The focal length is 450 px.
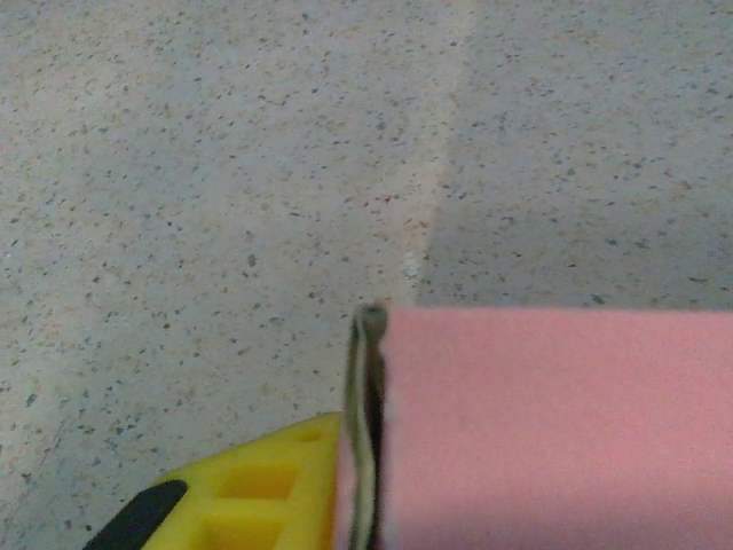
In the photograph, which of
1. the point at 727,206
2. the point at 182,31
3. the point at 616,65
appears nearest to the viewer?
the point at 727,206

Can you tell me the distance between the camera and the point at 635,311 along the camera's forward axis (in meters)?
0.166

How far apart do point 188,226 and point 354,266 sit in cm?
7.4

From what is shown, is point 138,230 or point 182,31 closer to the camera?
point 138,230

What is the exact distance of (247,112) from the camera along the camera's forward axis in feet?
0.694

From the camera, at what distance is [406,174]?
0.194 meters

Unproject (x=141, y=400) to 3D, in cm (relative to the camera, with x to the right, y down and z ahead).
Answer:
(-8.2, 4.6, 16.2)

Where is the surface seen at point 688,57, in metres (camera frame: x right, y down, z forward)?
(0.155, -0.104, 0.213)

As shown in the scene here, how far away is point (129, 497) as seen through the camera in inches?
5.89

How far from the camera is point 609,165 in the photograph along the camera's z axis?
0.628 feet

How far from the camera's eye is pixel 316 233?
0.185 m

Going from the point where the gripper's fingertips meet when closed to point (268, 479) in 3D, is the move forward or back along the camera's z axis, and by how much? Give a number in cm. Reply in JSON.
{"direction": "back", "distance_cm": 2.2}

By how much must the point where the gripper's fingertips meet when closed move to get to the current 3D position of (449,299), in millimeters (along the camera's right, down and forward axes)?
(31, -25, 78)

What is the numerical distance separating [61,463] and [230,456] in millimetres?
126

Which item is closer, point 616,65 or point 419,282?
point 419,282

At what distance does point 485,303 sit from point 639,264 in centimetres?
6.4

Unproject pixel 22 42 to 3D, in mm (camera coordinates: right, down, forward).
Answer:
(-185, -124, 237)

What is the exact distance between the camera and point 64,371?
0.549 feet

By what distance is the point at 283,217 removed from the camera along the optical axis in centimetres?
18.9

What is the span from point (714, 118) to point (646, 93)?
0.030m

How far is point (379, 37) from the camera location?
0.227 meters

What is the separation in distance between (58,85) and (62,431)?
0.566ft

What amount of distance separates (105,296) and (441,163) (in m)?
0.150

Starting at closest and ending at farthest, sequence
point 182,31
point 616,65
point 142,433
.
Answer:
1. point 142,433
2. point 616,65
3. point 182,31

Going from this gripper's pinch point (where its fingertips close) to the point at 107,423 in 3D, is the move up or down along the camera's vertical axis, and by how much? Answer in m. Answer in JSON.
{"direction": "down", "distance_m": 0.019}

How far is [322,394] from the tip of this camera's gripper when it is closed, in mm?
70

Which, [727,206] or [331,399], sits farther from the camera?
[727,206]
